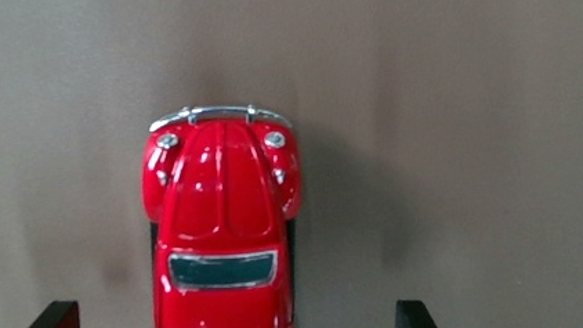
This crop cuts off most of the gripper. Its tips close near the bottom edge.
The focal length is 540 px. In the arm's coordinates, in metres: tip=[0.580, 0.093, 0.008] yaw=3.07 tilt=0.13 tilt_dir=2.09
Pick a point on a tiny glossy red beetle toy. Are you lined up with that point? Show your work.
Tiny glossy red beetle toy: at (223, 271)
Where the gripper would land: (238, 312)
Error right in the picture ≈ -0.004 m
Error up in the picture ≈ 0.025 m
Picture right, in the arm's axes = (cos(yaw), sin(yaw)) = (cos(3.07), sin(3.07)) = (-0.997, 0.072)
Picture up, in the arm's axes = (-sin(yaw), cos(yaw)) = (-0.072, -0.997)
Move = error right · picture right + error up · picture up = -0.004 · (-0.997, 0.072) + 0.025 · (-0.072, -0.997) = (0.002, -0.025) m
Goal = tip + move = (0.580, 0.093) + (0.002, -0.025) = (0.582, 0.068) m
Distance to move = √(0.002² + (-0.025)²) = 0.025 m
Lined up (within 0.02 m)? 0.025 ≥ 0.02, so no
